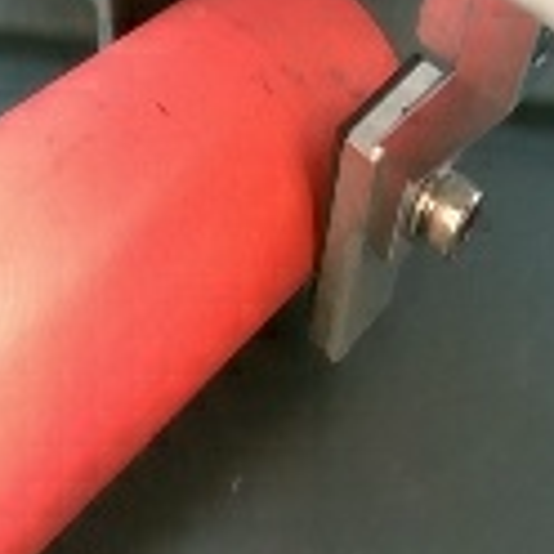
> Answer this for the image: the spot at pixel (381, 104) closer to the camera than the spot at pixel (381, 457)? (yes/no)
Yes.
> how far away is the spot at pixel (395, 507) from the camera in this shot
13.8 centimetres.
> How far is the spot at pixel (480, 2) from me, looking through this camera?
10.8 centimetres.
> Estimate the camera's range to the spot at pixel (230, 453).
13.9 centimetres.
> Is it the case that the spot at pixel (310, 346) is closer to the camera than the spot at pixel (270, 533)? (yes/no)
No.
